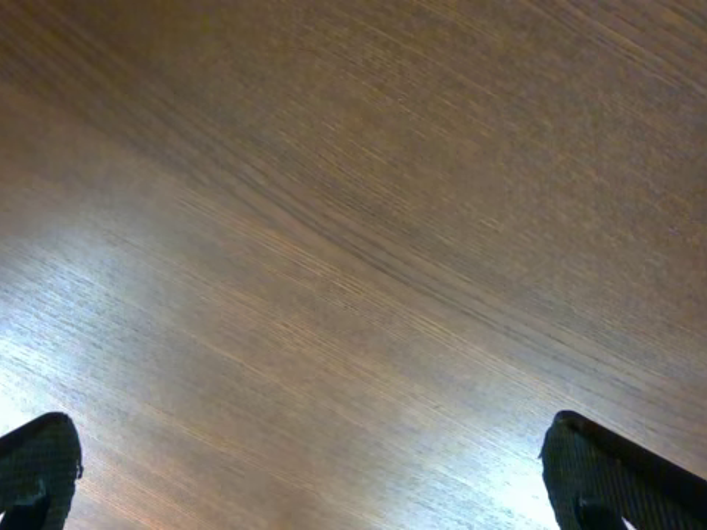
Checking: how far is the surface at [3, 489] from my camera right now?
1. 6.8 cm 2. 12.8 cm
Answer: 1. 6.8 cm
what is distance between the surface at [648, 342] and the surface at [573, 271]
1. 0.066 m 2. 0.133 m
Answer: 1. 0.066 m
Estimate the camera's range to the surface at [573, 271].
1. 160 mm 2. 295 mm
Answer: 2. 295 mm
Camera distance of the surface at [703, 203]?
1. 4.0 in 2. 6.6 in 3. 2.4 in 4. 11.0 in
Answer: 4. 11.0 in
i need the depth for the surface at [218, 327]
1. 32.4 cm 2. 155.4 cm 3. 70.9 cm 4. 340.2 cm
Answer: 1. 32.4 cm
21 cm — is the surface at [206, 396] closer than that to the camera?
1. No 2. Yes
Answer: 1. No
